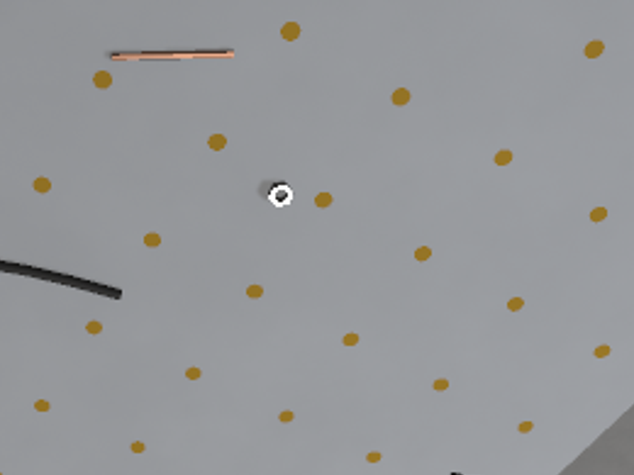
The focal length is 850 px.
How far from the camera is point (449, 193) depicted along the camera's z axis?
412 mm

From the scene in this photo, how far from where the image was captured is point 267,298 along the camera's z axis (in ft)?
1.391

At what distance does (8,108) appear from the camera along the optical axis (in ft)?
1.158

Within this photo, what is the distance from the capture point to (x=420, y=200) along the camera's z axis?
0.411 m

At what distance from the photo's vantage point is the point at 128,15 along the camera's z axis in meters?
0.344

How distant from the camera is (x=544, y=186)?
0.419 meters

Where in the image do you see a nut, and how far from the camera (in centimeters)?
(284, 198), 39.5 centimeters

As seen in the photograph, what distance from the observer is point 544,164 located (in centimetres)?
41.3
